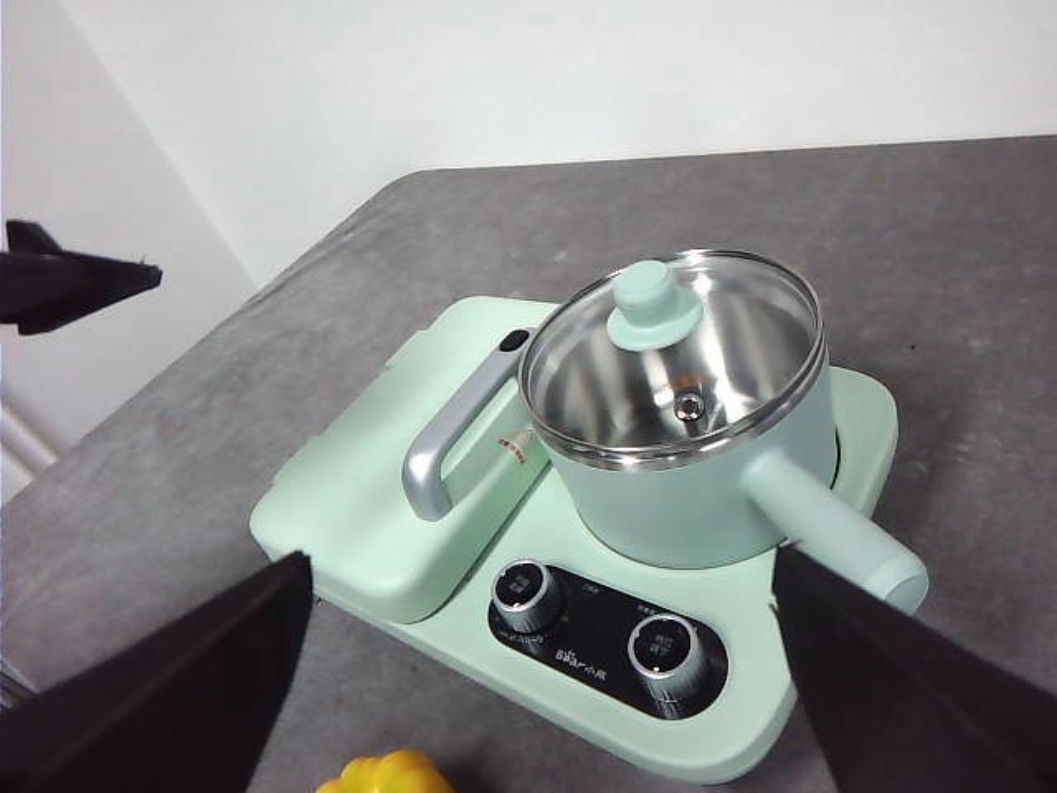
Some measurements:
Q1. Length of the lid seen at 691,347 (longest side)? Give it in centimetres. Leave out the unit.
A1. 15.3

Q2. i need the depth for the lid seen at 691,347
Give it in centimetres. Leave out the unit.
A2. 38.2

